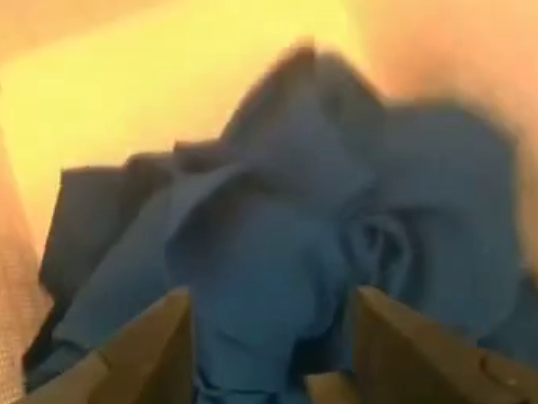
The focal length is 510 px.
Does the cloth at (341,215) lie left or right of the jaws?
Right.
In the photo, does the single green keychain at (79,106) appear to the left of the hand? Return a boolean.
Not found.
